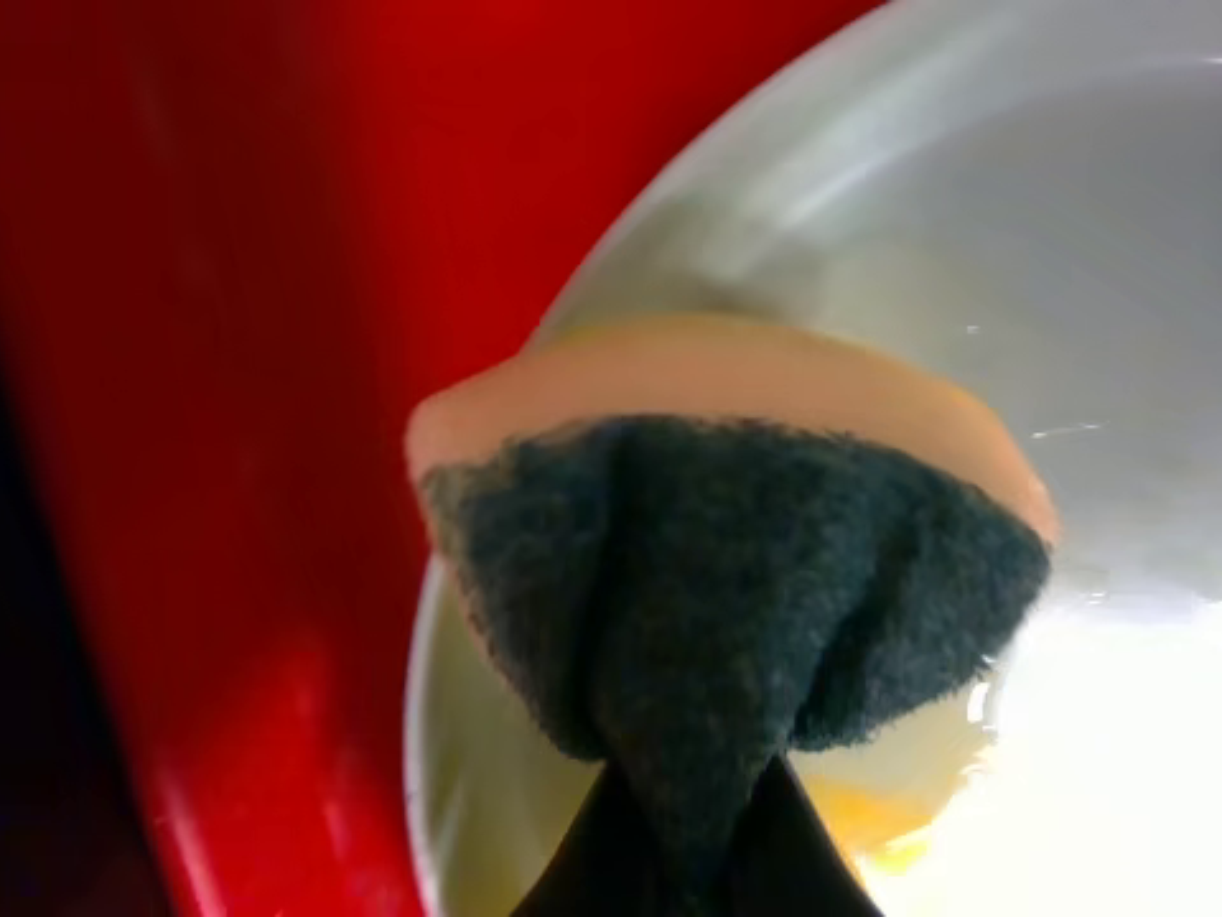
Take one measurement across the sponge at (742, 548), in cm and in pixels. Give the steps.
Physical size: about 6.1 cm
Opposite edges: (521, 693), (971, 400)
Size in pixels = sqrt((971 - 521)^2 + (693 - 400)^2) = 537 px
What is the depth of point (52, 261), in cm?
9.6
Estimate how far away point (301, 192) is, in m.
0.096
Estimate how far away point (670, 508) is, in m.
0.078
